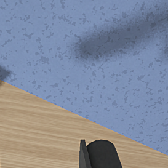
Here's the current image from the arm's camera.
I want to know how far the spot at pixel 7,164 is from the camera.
around 165 millimeters
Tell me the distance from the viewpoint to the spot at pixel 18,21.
around 123 millimeters
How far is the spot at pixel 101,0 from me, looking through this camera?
around 124 millimeters
